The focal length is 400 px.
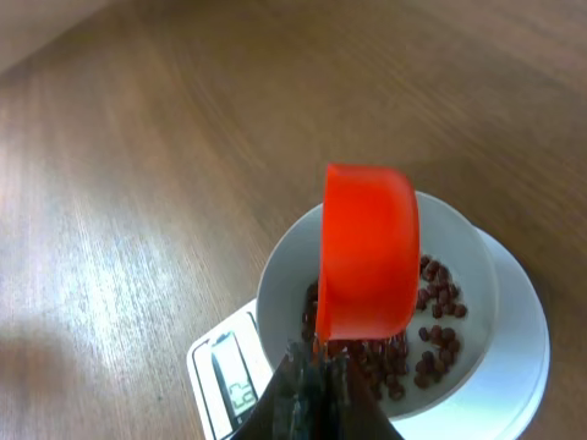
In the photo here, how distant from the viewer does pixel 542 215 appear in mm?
264

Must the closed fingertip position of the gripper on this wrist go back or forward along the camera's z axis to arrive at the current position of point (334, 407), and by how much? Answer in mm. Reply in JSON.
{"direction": "back", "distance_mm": 30}

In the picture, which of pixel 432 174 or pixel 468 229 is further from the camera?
pixel 432 174

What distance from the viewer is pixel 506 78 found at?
1.105ft

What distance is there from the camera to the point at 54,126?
0.59 metres

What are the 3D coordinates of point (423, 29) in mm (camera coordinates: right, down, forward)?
(139, -203, 411)

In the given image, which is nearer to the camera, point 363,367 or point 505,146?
point 363,367

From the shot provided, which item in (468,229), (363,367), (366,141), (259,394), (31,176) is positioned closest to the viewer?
(468,229)

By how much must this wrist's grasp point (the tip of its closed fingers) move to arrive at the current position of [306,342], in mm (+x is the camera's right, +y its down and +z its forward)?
(0, 34, 127)

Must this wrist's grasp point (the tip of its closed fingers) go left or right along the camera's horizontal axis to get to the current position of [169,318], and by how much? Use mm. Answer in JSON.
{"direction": "left", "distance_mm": 110}

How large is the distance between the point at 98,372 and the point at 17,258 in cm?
20.7

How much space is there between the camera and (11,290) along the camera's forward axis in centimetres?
43.7

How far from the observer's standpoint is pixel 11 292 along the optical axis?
0.43m

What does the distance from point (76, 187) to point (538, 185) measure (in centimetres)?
48.7

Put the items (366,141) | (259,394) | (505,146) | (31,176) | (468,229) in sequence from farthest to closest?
1. (31,176)
2. (366,141)
3. (505,146)
4. (259,394)
5. (468,229)

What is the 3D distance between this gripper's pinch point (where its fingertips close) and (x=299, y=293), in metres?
0.14

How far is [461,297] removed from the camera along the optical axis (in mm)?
211

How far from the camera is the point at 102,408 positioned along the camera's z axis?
1.044 ft

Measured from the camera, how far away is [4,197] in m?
0.54

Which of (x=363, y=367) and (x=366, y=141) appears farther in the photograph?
(x=366, y=141)

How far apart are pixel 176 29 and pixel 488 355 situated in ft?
2.03

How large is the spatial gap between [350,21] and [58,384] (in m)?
0.47

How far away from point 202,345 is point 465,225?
20.3 cm

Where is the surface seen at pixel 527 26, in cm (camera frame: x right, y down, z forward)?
(22.5, -18.7, 36.1)

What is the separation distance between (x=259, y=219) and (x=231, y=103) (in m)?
0.18

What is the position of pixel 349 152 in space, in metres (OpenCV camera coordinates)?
(0.052, -0.062, 0.360)

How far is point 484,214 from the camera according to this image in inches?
11.03
